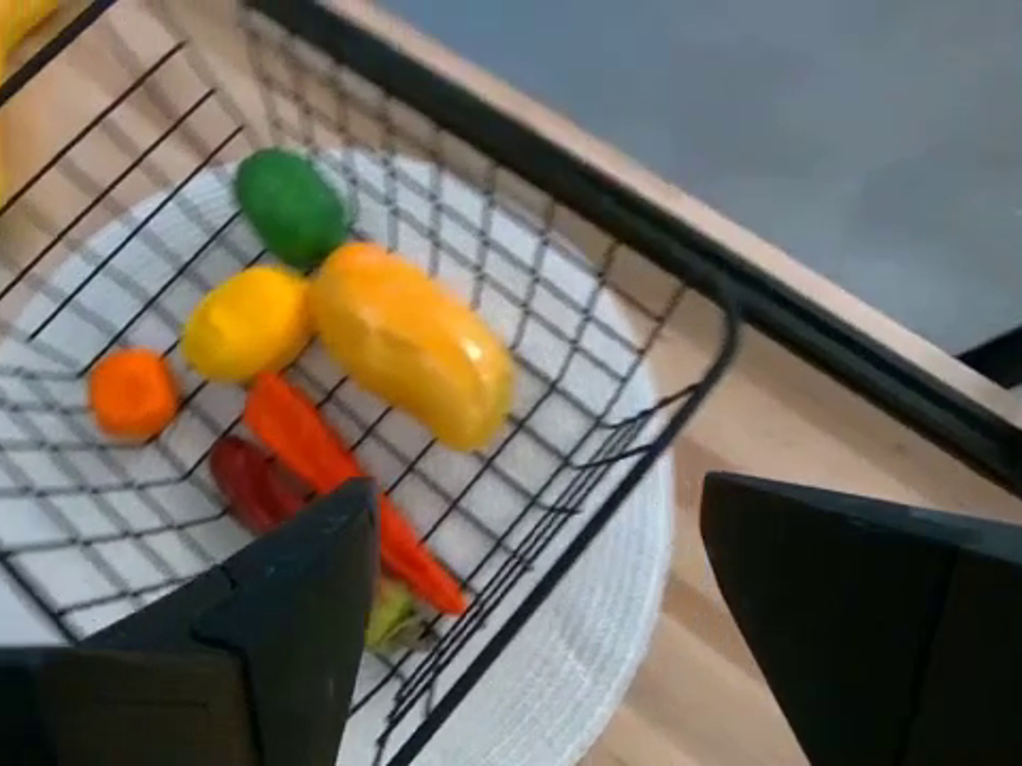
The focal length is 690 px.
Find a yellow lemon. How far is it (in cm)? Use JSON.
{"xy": [248, 320], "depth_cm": 32.5}
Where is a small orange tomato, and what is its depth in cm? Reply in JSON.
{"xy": [130, 394], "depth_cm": 33.4}
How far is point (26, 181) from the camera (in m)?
0.411
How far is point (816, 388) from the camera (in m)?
0.342
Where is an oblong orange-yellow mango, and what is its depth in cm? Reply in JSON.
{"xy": [407, 343], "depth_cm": 30.5}
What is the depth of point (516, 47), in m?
1.414
